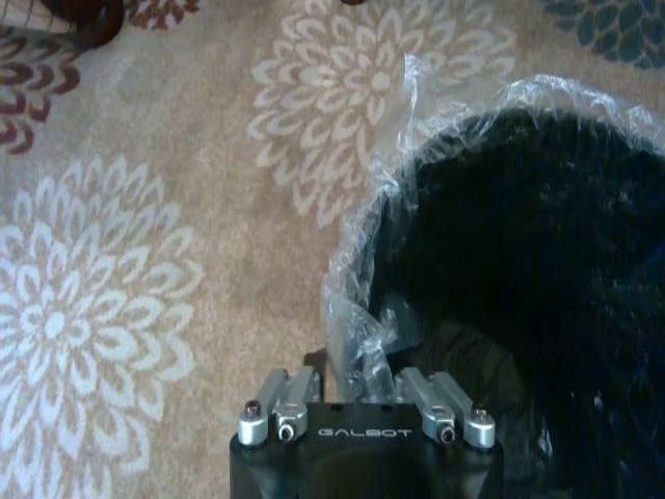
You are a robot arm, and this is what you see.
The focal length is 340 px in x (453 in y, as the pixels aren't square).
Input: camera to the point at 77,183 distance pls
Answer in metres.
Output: 0.563 metres
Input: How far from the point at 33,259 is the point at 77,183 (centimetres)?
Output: 11.0 centimetres
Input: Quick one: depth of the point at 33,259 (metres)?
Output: 0.521 metres
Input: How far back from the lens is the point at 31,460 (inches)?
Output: 16.7 inches
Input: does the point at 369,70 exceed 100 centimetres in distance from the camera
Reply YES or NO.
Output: NO
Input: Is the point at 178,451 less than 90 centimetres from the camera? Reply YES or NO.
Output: YES
